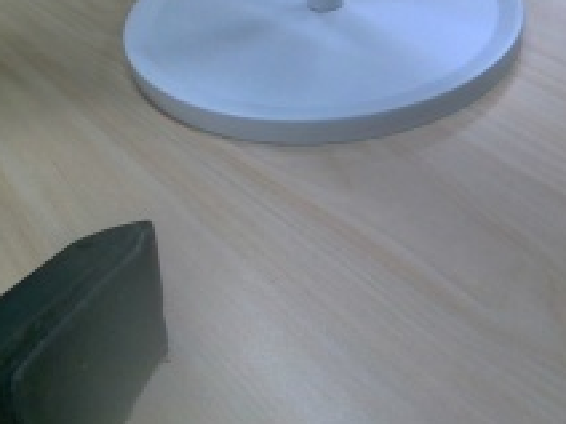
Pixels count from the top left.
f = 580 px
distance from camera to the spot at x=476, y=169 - 0.22 m
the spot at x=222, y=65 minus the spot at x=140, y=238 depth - 0.19 m
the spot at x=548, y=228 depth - 0.19 m
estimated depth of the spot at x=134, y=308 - 0.09 m
